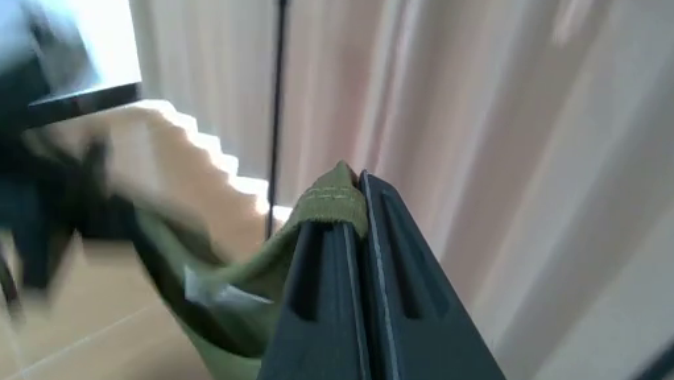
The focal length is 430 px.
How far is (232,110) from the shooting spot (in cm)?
124.5

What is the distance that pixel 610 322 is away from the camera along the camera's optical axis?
71.1 centimetres

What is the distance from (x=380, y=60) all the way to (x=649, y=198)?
47.3cm

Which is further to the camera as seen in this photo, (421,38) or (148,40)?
(148,40)

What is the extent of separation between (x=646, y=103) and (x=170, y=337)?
3.321 feet

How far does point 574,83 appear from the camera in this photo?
59.2 centimetres

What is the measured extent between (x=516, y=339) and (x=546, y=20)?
61.8 cm

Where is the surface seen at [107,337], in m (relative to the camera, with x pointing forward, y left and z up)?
(0.984, 0.545, -0.349)

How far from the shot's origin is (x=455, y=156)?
0.79 m

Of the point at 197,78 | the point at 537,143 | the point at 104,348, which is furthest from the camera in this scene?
the point at 197,78

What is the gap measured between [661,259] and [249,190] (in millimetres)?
1086

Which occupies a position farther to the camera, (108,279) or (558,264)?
(108,279)

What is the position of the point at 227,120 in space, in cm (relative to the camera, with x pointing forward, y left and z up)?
(129.1, 33.0, 20.7)

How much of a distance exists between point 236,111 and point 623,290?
99.8 centimetres

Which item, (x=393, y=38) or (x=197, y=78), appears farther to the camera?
(x=197, y=78)

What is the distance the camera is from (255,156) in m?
1.29

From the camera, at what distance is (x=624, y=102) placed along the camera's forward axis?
570mm

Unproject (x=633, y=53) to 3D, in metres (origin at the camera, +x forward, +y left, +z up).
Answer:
(0.539, -0.362, 0.167)

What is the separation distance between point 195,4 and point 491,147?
847mm

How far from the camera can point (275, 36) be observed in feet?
3.17

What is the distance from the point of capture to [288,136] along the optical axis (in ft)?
3.68

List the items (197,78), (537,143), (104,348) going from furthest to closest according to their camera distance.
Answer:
(197,78), (104,348), (537,143)

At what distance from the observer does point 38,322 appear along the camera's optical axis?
999mm
